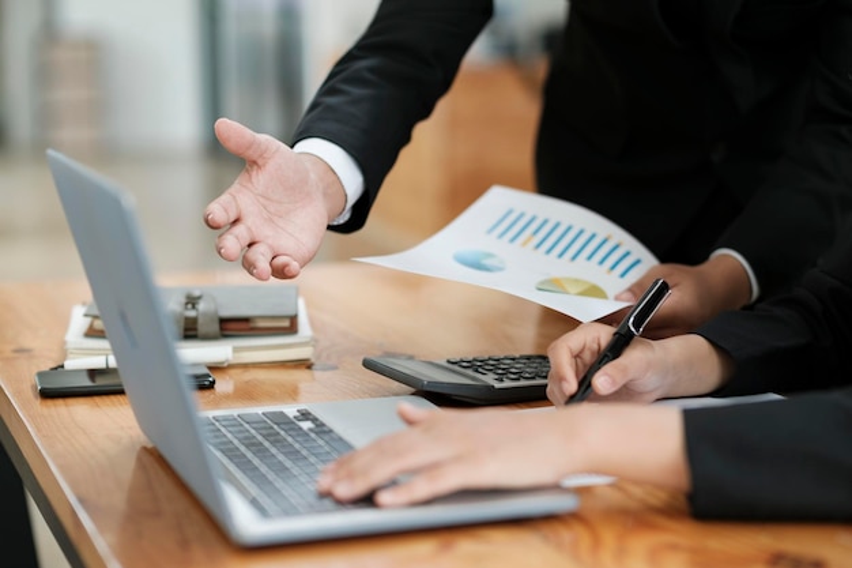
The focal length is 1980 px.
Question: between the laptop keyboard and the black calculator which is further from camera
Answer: The black calculator is farther.

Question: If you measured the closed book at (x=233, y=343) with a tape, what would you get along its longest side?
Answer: It's about 0.19 metres long.

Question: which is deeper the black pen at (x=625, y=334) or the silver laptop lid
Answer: The black pen is farther.

